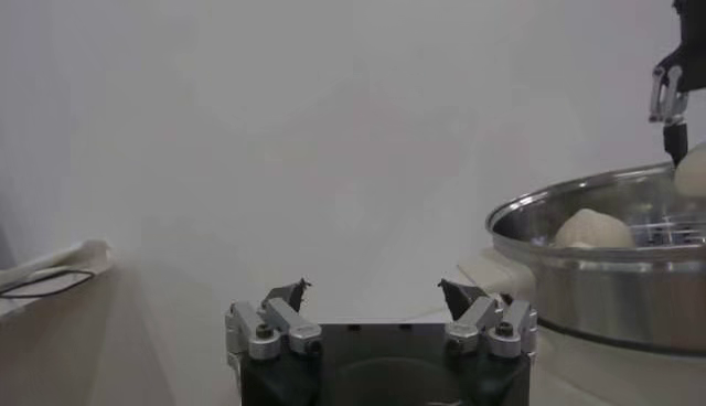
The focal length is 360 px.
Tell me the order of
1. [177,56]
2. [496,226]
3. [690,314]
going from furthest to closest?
[177,56]
[496,226]
[690,314]

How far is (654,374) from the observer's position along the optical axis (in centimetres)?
25.9

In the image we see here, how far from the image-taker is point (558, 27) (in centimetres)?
63.6

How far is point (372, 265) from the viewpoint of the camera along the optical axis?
0.681m

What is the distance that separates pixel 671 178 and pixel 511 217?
0.599 feet

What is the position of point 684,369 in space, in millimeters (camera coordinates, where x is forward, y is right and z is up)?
(247, 226, -112)

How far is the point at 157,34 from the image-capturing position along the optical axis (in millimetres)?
595

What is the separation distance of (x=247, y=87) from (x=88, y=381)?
24.85 inches

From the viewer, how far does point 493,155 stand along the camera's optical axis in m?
0.663

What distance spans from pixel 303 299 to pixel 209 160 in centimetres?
30.5

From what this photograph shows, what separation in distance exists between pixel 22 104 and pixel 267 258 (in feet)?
1.577

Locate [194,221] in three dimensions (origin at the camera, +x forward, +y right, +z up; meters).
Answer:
(0.646, -0.286, -0.030)

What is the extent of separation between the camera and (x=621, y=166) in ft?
2.234

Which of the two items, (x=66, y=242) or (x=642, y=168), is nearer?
(x=642, y=168)

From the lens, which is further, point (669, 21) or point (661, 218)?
point (669, 21)

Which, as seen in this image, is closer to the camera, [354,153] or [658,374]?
[658,374]

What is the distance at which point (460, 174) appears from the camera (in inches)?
26.14

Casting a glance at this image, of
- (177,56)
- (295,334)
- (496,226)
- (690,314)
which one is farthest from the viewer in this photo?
(177,56)

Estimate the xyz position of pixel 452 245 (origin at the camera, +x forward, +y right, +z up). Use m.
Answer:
(0.684, 0.185, -0.077)

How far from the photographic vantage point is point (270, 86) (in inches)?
24.37

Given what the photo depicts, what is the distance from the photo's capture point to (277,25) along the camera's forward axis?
1.984 feet

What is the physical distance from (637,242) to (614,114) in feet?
1.211

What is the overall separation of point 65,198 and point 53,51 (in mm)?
243
